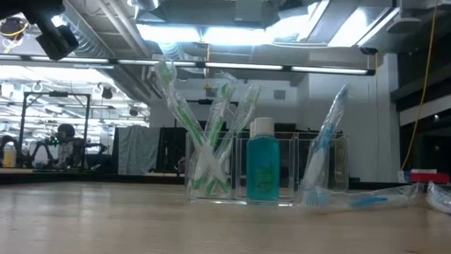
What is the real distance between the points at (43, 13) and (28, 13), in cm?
2.1
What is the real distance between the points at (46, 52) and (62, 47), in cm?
2.8
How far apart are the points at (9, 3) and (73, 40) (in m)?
0.084
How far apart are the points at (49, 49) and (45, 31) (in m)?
0.032
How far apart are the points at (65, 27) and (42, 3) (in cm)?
6.7
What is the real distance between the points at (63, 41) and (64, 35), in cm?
2.7
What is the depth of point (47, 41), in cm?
35.5
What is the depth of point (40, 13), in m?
0.336
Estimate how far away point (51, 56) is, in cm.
36.6
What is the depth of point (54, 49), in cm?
36.1
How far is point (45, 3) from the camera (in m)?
0.333
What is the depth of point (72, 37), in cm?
40.6
